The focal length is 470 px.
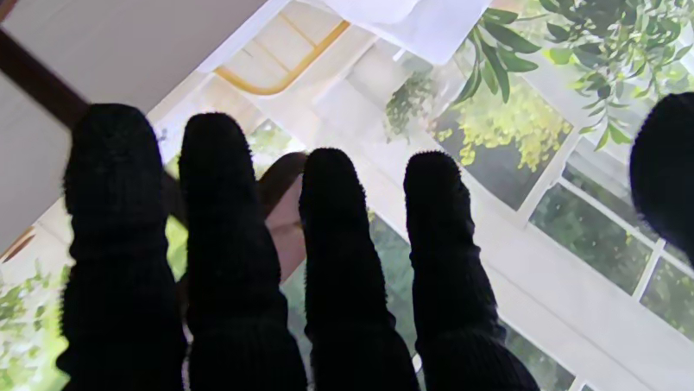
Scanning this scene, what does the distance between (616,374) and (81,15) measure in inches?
30.50

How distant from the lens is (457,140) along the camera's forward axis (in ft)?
2.259

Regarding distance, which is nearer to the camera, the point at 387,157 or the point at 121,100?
the point at 121,100

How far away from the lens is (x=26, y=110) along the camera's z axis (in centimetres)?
30.5

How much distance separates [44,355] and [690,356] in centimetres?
85.2

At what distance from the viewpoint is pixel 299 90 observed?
0.616 m

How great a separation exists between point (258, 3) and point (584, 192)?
0.566 meters

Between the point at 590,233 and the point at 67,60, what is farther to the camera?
the point at 590,233

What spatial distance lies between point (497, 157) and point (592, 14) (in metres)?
0.315

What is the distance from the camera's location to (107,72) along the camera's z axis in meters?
0.357

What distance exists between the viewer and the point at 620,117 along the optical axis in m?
0.781

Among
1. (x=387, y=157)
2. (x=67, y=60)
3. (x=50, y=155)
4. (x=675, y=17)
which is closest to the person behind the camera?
(x=67, y=60)

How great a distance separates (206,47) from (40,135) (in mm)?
199

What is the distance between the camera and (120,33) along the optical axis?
32.9cm

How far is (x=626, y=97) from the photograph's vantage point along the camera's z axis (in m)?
0.788

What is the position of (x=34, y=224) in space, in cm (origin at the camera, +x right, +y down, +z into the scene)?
(-32.9, 3.0, 49.2)

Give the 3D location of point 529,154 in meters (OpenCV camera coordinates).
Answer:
(0.279, -0.063, 0.724)

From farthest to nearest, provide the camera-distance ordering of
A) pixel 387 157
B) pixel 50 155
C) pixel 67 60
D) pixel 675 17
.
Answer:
pixel 675 17 > pixel 387 157 > pixel 50 155 > pixel 67 60

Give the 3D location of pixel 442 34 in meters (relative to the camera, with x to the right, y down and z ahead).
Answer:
(0.138, -0.234, 0.665)

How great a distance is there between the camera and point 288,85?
611 millimetres

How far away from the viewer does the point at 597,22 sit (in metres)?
0.774

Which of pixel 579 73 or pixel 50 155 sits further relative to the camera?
pixel 579 73

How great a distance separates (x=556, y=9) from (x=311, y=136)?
0.466m
